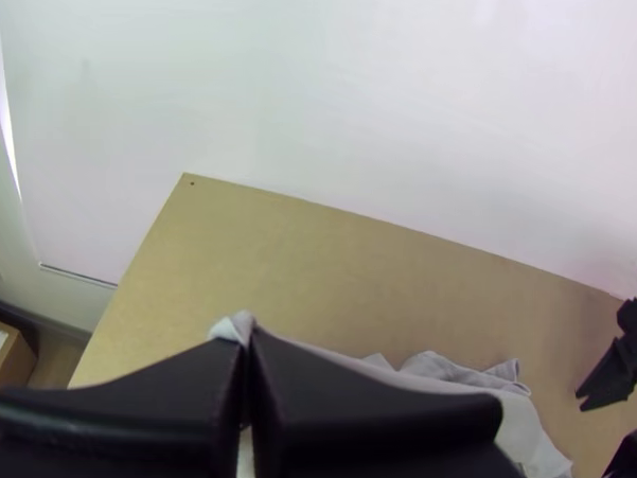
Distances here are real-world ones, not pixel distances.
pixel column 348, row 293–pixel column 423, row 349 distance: 12.7 centimetres.
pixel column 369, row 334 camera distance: 44.7 centimetres.
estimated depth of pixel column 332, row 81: 48.2 centimetres.
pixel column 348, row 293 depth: 48.7 centimetres.
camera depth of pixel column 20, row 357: 86.6 centimetres.
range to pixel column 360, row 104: 50.4 centimetres.
